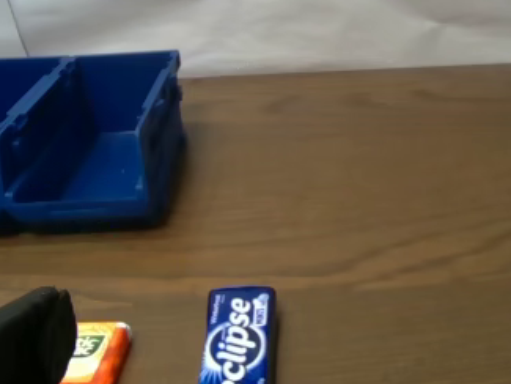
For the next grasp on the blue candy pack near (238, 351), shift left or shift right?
Left for the blue candy pack near (238, 351).
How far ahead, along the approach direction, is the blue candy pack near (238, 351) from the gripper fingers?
10.4 cm more.
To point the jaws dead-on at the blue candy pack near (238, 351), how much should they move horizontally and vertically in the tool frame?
You'd move 4.3 cm left and 14.7 cm down.
